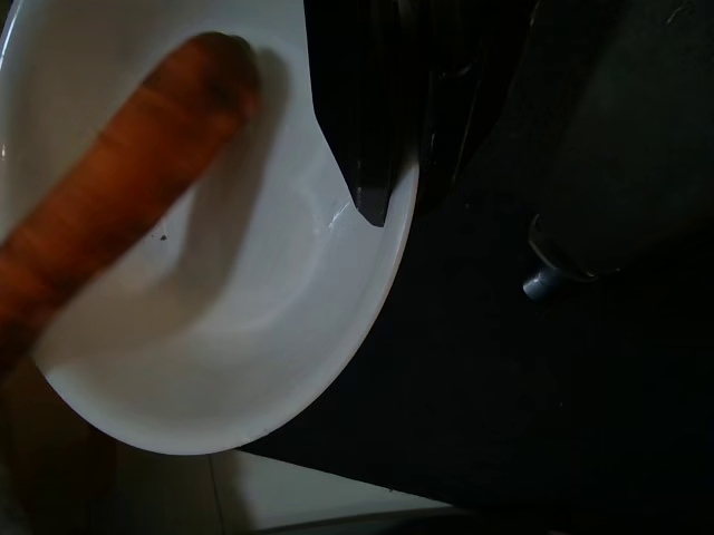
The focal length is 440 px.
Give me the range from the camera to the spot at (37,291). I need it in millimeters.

128

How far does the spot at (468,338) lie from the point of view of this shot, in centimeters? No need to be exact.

61

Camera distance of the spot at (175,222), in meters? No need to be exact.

0.15

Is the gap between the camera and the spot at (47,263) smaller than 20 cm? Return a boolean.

true

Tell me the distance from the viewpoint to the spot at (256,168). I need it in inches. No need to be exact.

5

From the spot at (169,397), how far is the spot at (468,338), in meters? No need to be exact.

0.53

